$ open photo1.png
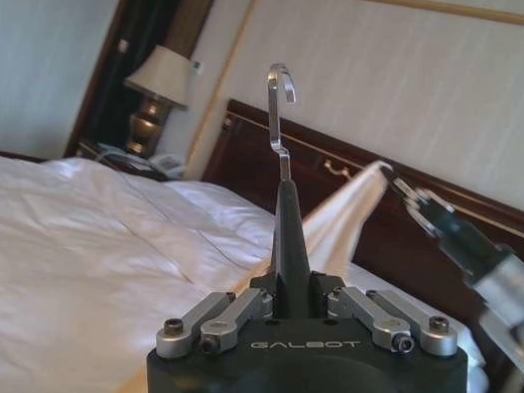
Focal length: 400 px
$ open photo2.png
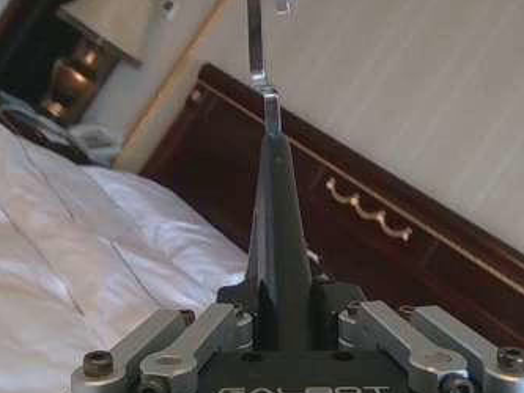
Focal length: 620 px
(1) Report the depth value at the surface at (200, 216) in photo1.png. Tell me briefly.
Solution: Roughly 1.65 meters from the viewpoint.
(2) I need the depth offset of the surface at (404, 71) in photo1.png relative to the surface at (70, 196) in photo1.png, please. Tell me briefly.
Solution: The surface at (404, 71) in photo1.png sits 0.55 meters further back.
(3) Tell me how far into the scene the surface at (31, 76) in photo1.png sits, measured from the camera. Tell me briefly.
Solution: The depth is 3.28 meters.
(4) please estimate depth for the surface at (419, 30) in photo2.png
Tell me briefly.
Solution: Roughly 2.21 meters.
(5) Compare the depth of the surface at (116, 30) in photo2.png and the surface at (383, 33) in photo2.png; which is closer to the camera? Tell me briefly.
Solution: The surface at (383, 33) in photo2.png, I think.
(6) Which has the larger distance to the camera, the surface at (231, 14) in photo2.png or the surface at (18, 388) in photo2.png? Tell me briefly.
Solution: That's the surface at (231, 14) in photo2.png.
